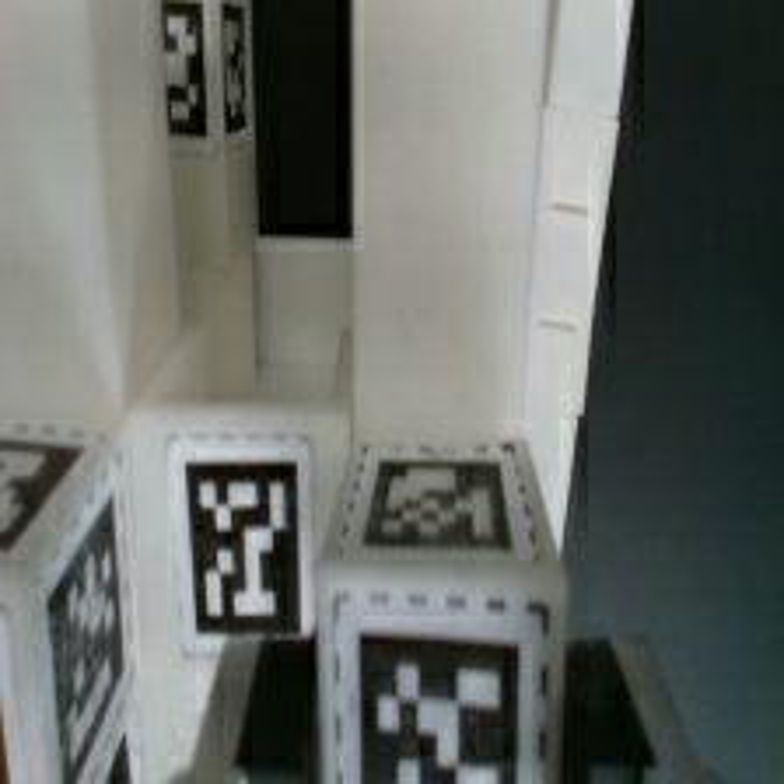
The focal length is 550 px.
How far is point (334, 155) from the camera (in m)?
0.187
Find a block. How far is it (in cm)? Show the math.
Position in the image: (442, 586)
Endpoints: (320, 614), (561, 614)
Span in the image = 561 - 320 = 241 px
Physical span ≈ 2.9 cm
Distance = focal length × physical span / span in the image = 550 × 2.9 / 241 = 6.6 cm
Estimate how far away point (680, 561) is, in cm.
21.6
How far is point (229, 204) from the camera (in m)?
0.166
